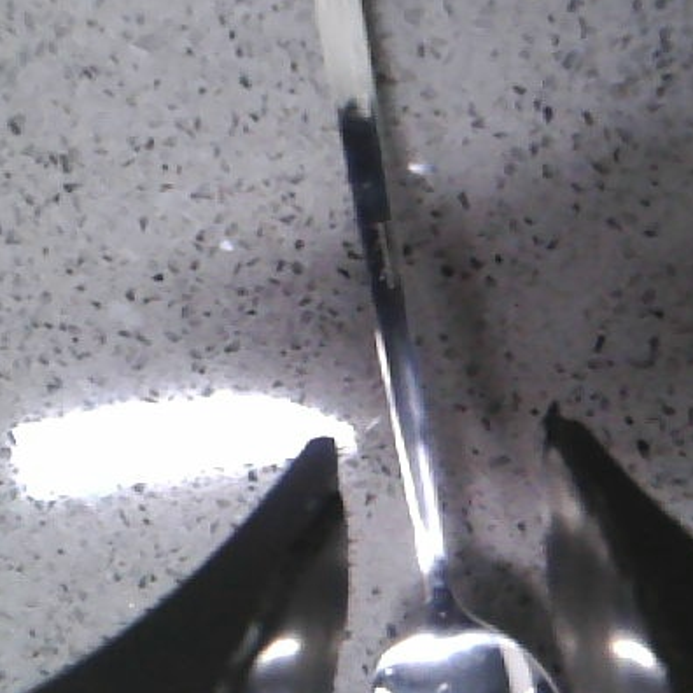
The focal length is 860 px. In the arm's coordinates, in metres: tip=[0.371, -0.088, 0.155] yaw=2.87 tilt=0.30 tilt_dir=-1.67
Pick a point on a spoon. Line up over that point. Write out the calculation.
Spoon: pixel (455, 657)
Going straight down, the gripper lands at: (460, 412)
Offset right in the picture ≈ -0.003 m
Offset up in the picture ≈ -0.046 m
Picture right, in the arm's axes = (cos(yaw), sin(yaw)) = (cos(2.87), sin(2.87)) = (-0.963, 0.268)
Picture up, in the arm's axes = (-sin(yaw), cos(yaw)) = (-0.268, -0.963)
Move = offset right · picture right + offset up · picture up = -0.003 · (-0.963, 0.268) + (-0.046) · (-0.268, -0.963) = (0.015, 0.043) m
Goal = tip + move = (0.371, -0.088) + (0.015, 0.043) = (0.386, -0.045) m
Distance to move = √(0.015² + 0.043²) = 0.046 m
Lined up already (within 0.02 m)? 0.046 ≥ 0.02, so no
